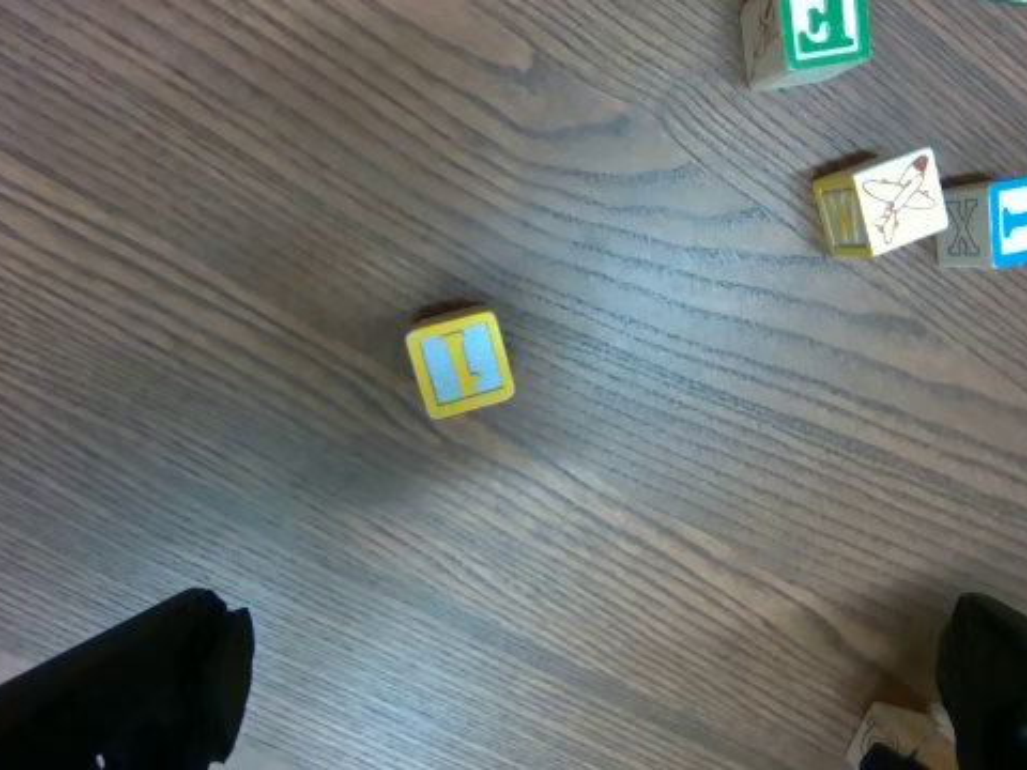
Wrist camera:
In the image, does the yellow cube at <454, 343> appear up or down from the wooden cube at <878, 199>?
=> down
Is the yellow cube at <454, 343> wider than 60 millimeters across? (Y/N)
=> N
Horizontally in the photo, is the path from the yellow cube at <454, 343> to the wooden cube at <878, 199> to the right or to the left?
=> right
